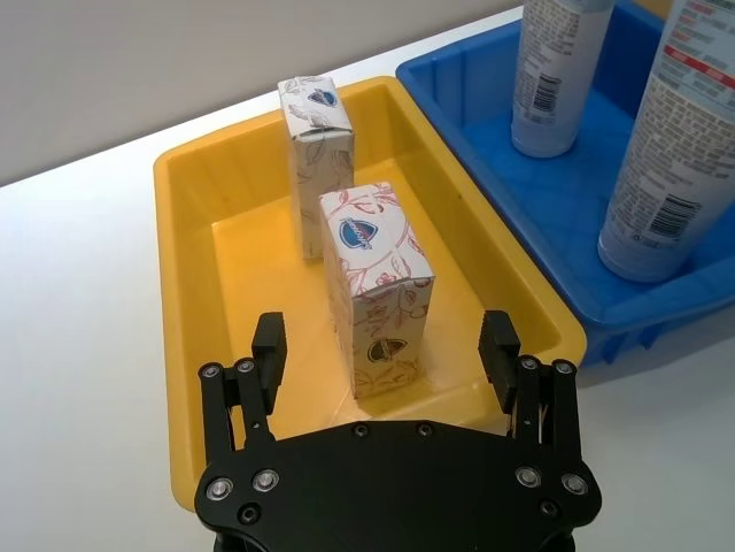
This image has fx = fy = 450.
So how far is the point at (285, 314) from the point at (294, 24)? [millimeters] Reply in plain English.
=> The direct distance between the point at (285, 314) and the point at (294, 24) works out to 288 millimeters.
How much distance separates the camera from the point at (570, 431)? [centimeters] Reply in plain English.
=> In camera coordinates, the point at (570, 431) has a depth of 12.6 centimeters.
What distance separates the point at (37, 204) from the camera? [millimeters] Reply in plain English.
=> Looking through the camera, the point at (37, 204) is about 371 millimeters away.
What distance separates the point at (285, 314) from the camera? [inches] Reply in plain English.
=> The point at (285, 314) is at a depth of 11.2 inches.
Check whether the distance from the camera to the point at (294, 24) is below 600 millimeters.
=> yes
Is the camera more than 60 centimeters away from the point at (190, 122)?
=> no
